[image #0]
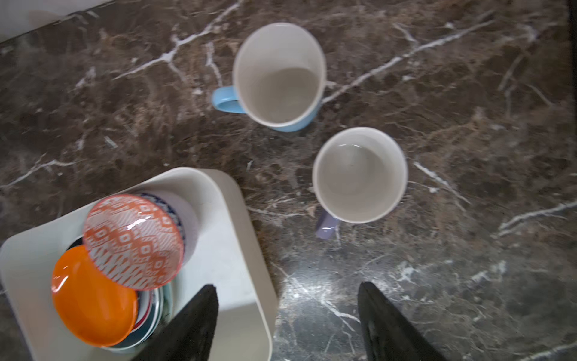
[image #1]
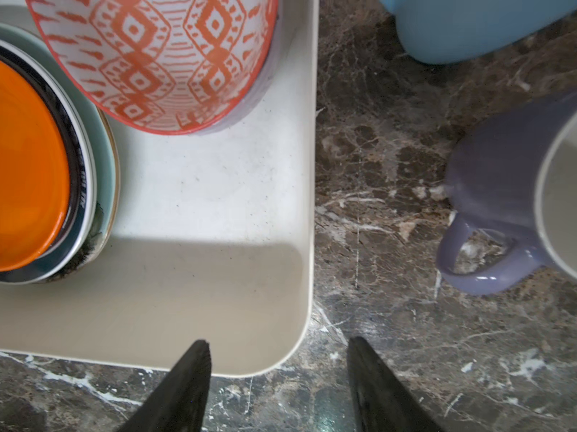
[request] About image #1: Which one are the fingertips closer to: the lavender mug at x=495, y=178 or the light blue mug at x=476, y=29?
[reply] lavender mug
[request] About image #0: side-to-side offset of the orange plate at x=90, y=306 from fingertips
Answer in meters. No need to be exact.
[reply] 0.31 left
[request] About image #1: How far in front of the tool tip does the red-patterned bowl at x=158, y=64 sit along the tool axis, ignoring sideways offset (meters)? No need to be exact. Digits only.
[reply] 0.11
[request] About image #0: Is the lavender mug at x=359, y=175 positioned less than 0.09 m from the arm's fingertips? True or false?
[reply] False
